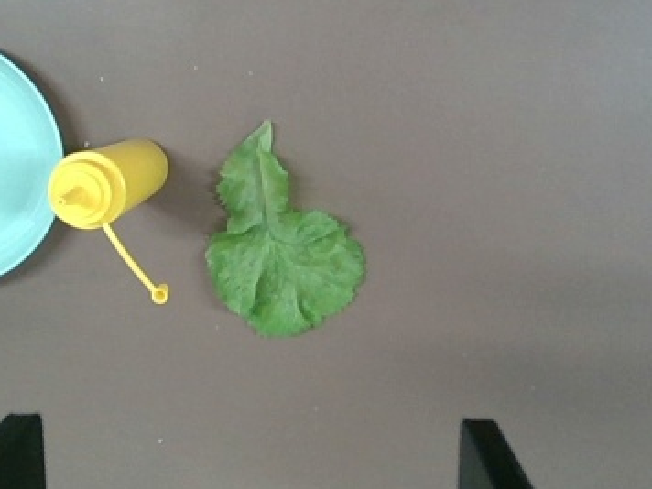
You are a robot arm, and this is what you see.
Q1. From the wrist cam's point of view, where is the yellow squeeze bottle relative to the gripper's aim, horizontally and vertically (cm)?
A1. 11.0 cm left, 2.6 cm up

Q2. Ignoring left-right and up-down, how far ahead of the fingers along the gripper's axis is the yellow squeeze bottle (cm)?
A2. 25.5 cm

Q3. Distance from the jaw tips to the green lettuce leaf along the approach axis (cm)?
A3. 39.4 cm

